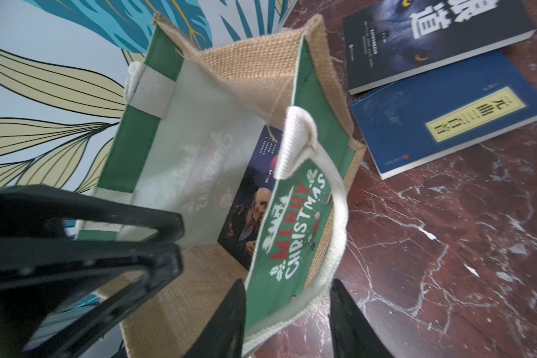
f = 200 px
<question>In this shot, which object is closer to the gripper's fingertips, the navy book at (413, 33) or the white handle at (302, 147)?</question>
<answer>The white handle.</answer>
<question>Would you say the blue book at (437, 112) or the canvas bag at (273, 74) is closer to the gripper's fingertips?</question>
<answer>The canvas bag.</answer>
